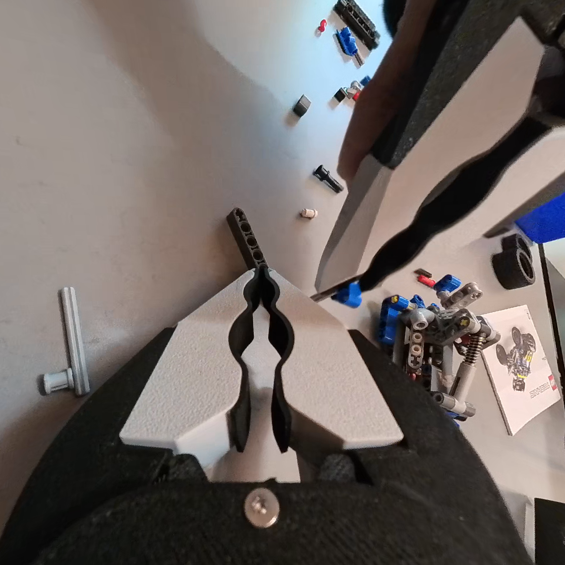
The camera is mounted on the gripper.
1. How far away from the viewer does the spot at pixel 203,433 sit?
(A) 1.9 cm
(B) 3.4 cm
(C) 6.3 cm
C
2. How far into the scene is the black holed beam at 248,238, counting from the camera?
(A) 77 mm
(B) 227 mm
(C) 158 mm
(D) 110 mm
C
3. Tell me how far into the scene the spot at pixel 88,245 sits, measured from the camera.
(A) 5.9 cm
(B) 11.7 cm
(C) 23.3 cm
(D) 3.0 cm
B
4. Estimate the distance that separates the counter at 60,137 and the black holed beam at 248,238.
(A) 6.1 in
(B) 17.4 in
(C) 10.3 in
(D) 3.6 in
D
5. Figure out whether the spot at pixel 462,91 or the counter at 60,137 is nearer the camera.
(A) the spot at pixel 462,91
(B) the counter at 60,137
A
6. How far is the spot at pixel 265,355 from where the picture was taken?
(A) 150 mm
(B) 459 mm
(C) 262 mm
A
